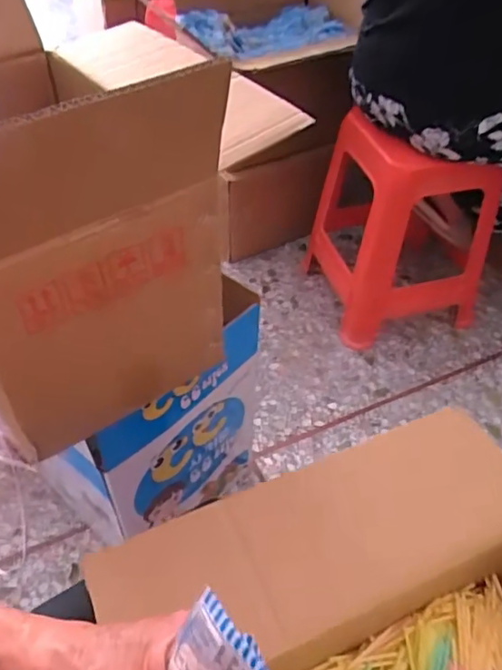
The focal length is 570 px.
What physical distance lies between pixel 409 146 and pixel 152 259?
2.588ft

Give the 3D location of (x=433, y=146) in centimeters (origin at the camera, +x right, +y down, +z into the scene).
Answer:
(35.5, -36.6, 110.9)

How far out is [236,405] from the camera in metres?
0.958

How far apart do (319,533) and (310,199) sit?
135.5cm

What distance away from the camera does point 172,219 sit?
53.8 centimetres

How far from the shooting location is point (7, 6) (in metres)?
0.645

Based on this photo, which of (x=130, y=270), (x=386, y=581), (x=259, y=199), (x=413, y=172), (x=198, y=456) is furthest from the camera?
(x=259, y=199)

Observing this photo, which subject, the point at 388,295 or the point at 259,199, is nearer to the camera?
the point at 388,295

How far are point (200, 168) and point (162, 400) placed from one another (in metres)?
0.338

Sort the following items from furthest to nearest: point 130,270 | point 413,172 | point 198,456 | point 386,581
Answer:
point 413,172, point 198,456, point 130,270, point 386,581

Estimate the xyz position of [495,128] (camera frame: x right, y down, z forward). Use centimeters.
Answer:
(44.9, -38.0, 105.0)

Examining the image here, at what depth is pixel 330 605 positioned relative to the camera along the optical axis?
48.7 centimetres

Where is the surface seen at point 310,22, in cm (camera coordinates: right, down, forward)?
(15.7, -82.2, 150.1)

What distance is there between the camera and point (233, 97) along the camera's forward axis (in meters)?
0.605

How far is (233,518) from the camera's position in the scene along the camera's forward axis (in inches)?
19.45

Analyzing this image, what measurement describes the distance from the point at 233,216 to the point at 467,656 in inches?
47.81

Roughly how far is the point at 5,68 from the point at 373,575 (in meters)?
0.739

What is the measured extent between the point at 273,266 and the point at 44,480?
0.838 m

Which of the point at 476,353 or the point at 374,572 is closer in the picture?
the point at 374,572

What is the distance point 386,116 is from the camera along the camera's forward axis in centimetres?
115.1

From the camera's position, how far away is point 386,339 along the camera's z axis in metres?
1.486

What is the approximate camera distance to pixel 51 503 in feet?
3.741
